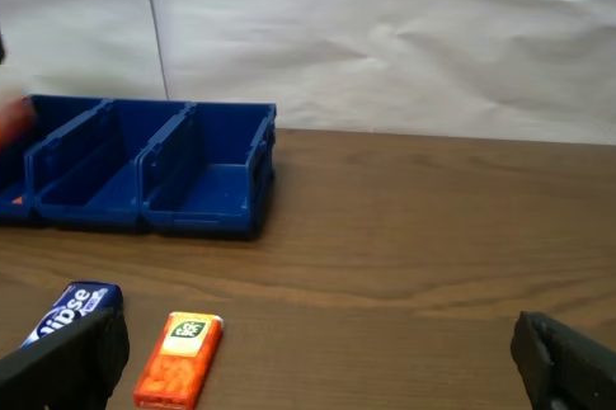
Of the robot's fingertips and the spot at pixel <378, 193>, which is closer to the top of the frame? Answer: The spot at pixel <378, 193>
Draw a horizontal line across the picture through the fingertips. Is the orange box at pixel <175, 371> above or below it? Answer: Below
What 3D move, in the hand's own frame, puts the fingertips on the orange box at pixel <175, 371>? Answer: 0.093m left; 0.148m down; 0.095m forward
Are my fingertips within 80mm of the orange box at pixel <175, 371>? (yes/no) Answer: No
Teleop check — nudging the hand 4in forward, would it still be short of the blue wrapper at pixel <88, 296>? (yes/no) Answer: Yes
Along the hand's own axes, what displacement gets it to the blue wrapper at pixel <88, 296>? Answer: 0.170m left; 0.134m down; 0.144m forward
